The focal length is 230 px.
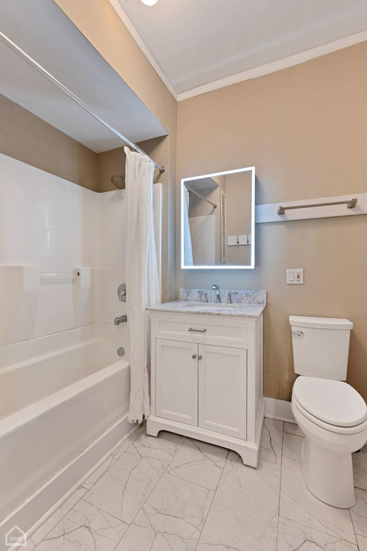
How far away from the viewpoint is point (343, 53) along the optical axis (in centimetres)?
155

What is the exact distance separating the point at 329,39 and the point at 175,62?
1041 mm

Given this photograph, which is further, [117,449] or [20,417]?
[117,449]

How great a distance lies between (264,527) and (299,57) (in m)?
2.75

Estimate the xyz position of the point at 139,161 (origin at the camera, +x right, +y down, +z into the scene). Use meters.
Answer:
(-0.31, -0.81, 1.68)

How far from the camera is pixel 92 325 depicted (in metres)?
2.26

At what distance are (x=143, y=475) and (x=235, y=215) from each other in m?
1.78

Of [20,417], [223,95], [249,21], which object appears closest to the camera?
[20,417]

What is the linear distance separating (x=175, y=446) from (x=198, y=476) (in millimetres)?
266

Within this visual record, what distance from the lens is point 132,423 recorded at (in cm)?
164

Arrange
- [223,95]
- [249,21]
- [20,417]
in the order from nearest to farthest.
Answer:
[20,417], [249,21], [223,95]

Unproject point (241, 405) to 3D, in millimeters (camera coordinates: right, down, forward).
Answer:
(338, 763, 1373)

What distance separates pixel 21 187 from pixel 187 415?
193 centimetres

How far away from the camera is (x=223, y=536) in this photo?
3.20ft

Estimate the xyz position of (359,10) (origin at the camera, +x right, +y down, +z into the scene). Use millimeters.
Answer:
(1042, -1569, 1384)

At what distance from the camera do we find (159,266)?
191cm

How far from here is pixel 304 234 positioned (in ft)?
5.46

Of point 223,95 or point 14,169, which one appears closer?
point 14,169

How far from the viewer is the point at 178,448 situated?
1.48m

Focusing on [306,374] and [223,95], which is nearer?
[306,374]

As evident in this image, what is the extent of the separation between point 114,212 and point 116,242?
29 cm

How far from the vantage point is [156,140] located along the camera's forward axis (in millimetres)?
2039

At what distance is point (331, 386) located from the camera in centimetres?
134
